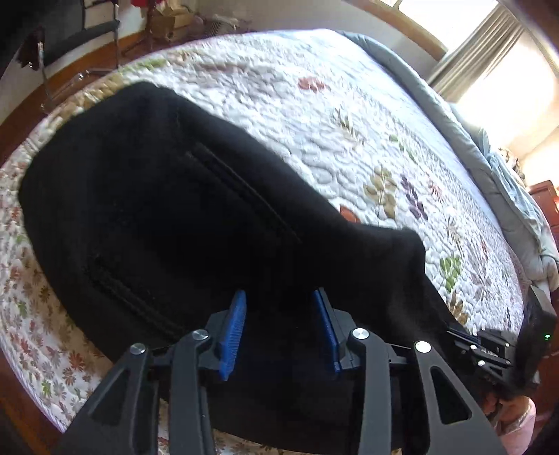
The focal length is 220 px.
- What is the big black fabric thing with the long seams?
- It looks like a black garment, perhaps a jacket or coat, spread out flat.
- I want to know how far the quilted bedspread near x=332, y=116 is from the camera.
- 288 millimeters
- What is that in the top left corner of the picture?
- Part of a chair
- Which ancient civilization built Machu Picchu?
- Machu Picchu was built by the Inca in the fifteenth century.
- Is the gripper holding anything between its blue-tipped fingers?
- No, nothing is gripped between them
